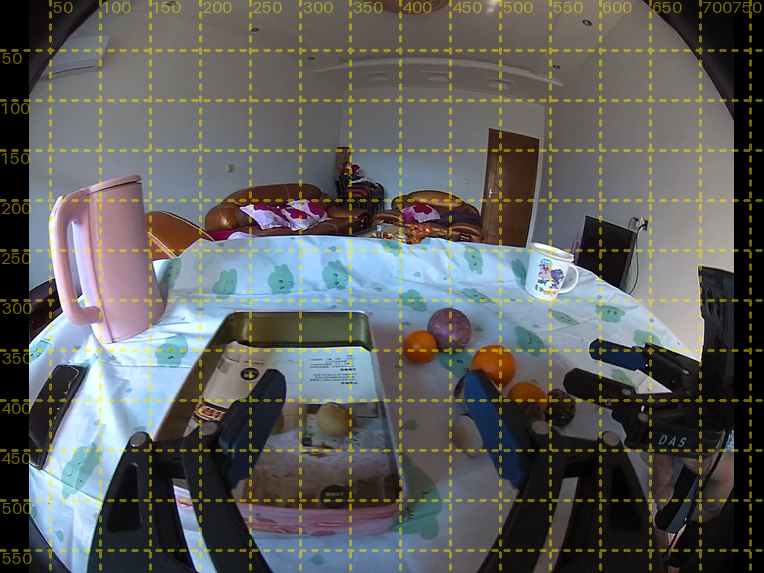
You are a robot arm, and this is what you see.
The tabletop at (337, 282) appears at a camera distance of 44.6 centimetres.
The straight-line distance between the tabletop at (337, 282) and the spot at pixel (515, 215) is 445.7 centimetres.
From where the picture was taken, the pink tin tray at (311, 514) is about 9.2 centimetres away.
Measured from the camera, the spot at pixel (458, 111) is 349.8 centimetres away.
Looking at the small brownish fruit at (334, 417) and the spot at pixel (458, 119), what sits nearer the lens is the small brownish fruit at (334, 417).
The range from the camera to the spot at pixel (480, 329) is 34.7 centimetres.
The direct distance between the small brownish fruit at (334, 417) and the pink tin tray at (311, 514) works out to 7.9 centimetres.
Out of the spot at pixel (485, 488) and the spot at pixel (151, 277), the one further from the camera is the spot at pixel (151, 277).
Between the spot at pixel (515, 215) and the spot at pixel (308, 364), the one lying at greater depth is the spot at pixel (515, 215).
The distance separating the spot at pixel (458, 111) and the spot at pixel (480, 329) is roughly 465.6 centimetres.
